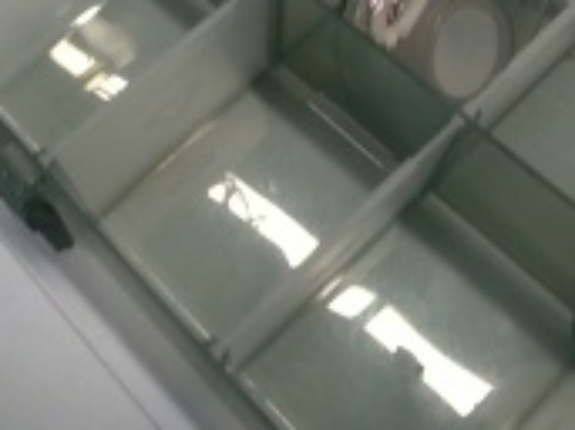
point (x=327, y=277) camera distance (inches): 6.4
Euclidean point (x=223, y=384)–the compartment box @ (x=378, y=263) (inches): 2.3
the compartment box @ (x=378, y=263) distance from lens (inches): 6.8
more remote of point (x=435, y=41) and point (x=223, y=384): point (x=435, y=41)
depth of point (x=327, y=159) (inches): 7.1
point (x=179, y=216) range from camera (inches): 6.8
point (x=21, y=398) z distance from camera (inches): 6.4
